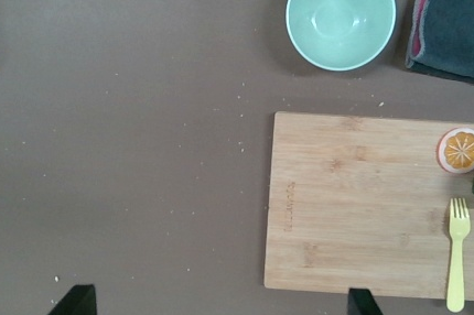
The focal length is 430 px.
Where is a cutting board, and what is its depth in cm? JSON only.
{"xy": [359, 193], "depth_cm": 54.1}
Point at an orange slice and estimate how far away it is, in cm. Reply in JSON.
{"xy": [461, 149], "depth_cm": 52.2}
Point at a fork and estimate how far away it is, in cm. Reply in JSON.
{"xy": [458, 204], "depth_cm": 53.5}
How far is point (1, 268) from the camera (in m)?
0.597
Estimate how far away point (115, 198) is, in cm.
57.1
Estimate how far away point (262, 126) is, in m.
0.544
